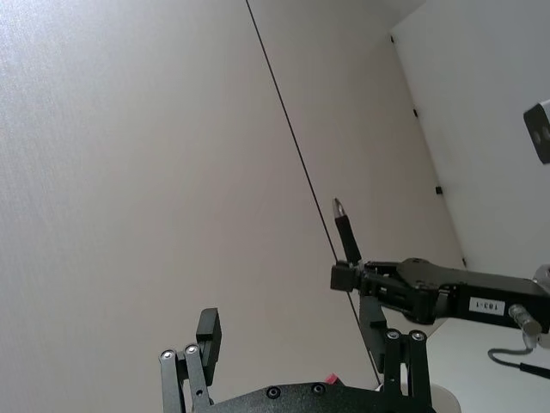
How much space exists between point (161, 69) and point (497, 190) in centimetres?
69.0

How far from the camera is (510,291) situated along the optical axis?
0.751 ft

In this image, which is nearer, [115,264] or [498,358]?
[115,264]

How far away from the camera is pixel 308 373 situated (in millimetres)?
459

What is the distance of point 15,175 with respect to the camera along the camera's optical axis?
317 mm

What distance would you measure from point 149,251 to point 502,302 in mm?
331

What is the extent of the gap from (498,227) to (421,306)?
2.015 ft

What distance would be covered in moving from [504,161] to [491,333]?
34.3cm

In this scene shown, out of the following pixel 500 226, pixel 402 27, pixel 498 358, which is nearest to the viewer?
pixel 498 358

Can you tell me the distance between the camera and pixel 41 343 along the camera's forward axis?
0.299m

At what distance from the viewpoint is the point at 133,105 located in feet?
1.326

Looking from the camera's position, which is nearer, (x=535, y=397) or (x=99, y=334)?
(x=99, y=334)

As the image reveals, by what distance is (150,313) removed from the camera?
14.20 inches

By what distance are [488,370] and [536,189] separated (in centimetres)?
37.9

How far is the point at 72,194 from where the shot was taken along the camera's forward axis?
13.51 inches

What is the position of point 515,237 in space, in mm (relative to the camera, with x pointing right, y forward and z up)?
(499, 701, -74)

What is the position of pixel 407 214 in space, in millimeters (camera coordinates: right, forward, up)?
(273, 701, -27)

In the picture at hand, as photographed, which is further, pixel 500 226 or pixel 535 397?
pixel 500 226

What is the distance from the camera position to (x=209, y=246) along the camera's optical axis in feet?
1.381

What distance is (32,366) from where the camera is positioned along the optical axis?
29.2 centimetres

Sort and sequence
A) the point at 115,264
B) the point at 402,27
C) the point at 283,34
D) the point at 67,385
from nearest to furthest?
the point at 67,385 → the point at 115,264 → the point at 283,34 → the point at 402,27

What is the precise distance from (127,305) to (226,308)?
115 millimetres

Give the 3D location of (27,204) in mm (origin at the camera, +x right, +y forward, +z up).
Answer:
(-236, 318, -3)
